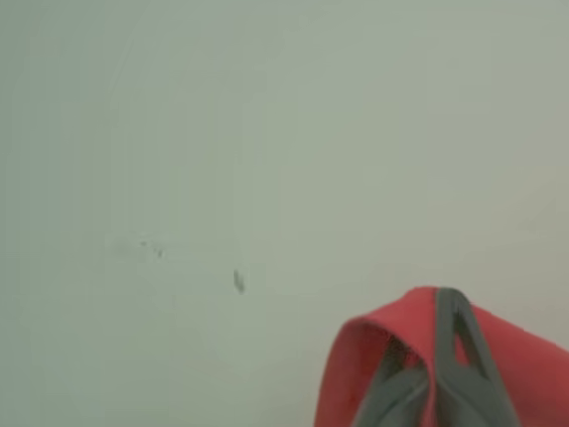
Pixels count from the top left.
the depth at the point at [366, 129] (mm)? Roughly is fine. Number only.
313

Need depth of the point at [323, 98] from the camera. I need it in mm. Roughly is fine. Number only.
315

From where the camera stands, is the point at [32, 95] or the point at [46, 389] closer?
point at [46, 389]

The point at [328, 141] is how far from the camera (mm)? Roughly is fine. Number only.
310

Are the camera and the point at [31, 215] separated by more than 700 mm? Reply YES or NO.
NO

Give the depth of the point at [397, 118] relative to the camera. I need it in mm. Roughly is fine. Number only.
315

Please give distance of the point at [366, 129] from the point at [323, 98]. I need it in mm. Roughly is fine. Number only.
31

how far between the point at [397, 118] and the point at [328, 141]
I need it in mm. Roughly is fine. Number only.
48

